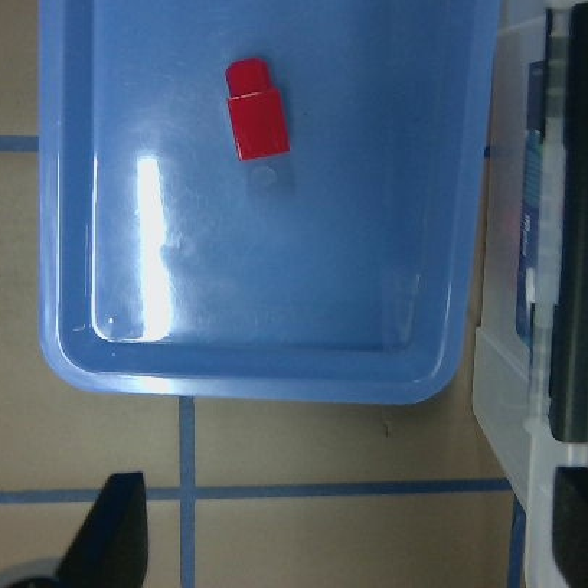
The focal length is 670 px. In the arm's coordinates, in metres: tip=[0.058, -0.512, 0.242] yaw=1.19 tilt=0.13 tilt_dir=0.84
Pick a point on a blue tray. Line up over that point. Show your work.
Blue tray: pixel (300, 274)
Where the gripper would land: (266, 274)
Offset right in the picture ~ 0.022 m
Offset up in the picture ~ -0.001 m
Picture right, in the arm's axes = (cos(yaw), sin(yaw)) = (cos(1.19), sin(1.19)) = (0.372, 0.928)
Picture up, in the arm's axes = (-sin(yaw), cos(yaw)) = (-0.928, 0.372)
Move = offset right * picture right + offset up * picture up = 0.022 * (0.372, 0.928) + (-0.001) * (-0.928, 0.372) = (0.009, 0.020) m
Goal = tip + move = (0.058, -0.512) + (0.009, 0.020) = (0.067, -0.492) m
Distance to move = sqrt(0.009**2 + 0.020**2) = 0.022 m
Already lined up (within 0.02 m)? 0.022 >= 0.02, so no
